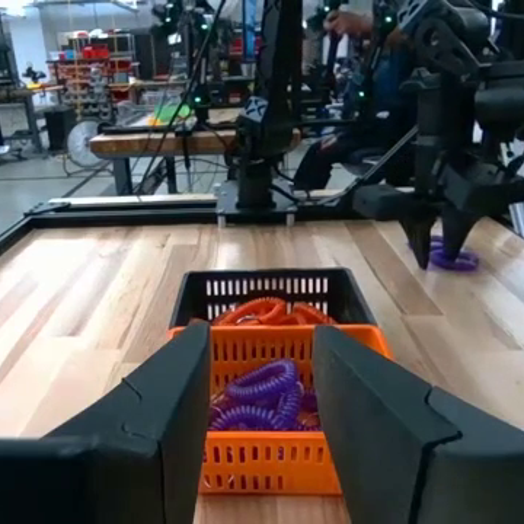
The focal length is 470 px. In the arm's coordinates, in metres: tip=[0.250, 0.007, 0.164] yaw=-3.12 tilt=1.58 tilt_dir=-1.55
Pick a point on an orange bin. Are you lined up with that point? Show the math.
Orange bin: at (268, 463)
Spot straight below the gripper: below the image
Error right in the image: about 0.006 m
Error up in the image: about 0.119 m
Image right, in the arm's axes = (cos(yaw), sin(yaw)) = (cos(-3.12), sin(-3.12)) = (-1.000, -0.022)
Image up, in the arm's axes = (-sin(yaw), cos(yaw)) = (0.022, -1.000)
Move = error right * image right + error up * image up = 0.006 * (-1.000, -0.022) + 0.119 * (0.022, -1.000) = (-0.003, -0.119) m
Target = tip + move = (0.250, 0.007) + (-0.003, -0.119) = (0.247, -0.112) m
Length of the move = sqrt((-0.003)^2 + (-0.119)^2) = 0.119 m
Lined up (within 0.02 m)? 0.119 >= 0.02, so no
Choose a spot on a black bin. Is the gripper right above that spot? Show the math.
Black bin: at (216, 291)
Spot straight below the gripper: below the image
Error right in the image: about -0.029 m
Error up in the image: about 0.332 m
Image right, in the arm's axes = (cos(yaw), sin(yaw)) = (cos(-3.12), sin(-3.12)) = (-1.000, -0.022)
Image up, in the arm's axes = (-sin(yaw), cos(yaw)) = (0.022, -1.000)
Move = error right * image right + error up * image up = -0.029 * (-1.000, -0.022) + 0.332 * (0.022, -1.000) = (0.036, -0.331) m
Target = tip + move = (0.250, 0.007) + (0.036, -0.331) = (0.286, -0.324) m
Length of the move = sqrt(0.036^2 + (-0.331)^2) = 0.333 m
Lined up (within 0.02 m)? 0.333 >= 0.02, so no
